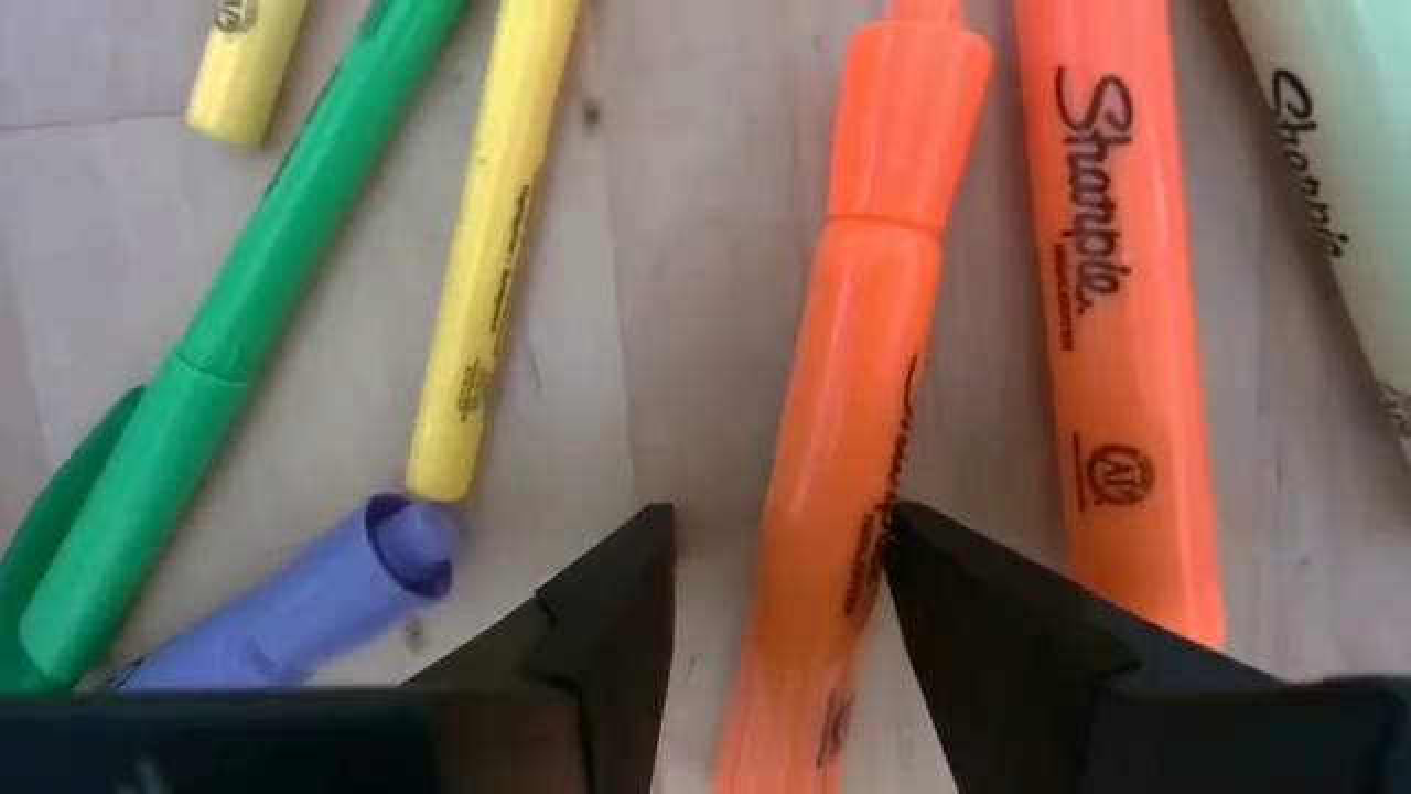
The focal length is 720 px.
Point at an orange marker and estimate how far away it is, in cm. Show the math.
Pixel: (849, 420)
Endpoints: (787, 388), (911, 411)
Apparent size = √((911 − 787)² + (411 − 388)²) = 126 px
Real size ≈ 1.5 cm
Depth = focal length × real size ÷ apparent size = 720 × 1.5 ÷ 126 = 8.6 cm
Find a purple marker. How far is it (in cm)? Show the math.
Pixel: (298, 618)
Endpoints: (269, 581), (326, 663)
Apparent size = √((326 − 269)² + (663 − 581)²) = 100 px
Real size ≈ 1.4 cm
Depth = focal length × real size ÷ apparent size = 720 × 1.4 ÷ 100 = 10.1 cm
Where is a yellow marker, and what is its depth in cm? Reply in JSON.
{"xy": [497, 245], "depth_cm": 8.8}
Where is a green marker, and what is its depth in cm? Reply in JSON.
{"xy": [245, 356], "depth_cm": 9.5}
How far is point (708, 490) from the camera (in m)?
0.096
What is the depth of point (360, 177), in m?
0.091
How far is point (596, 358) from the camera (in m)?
0.094
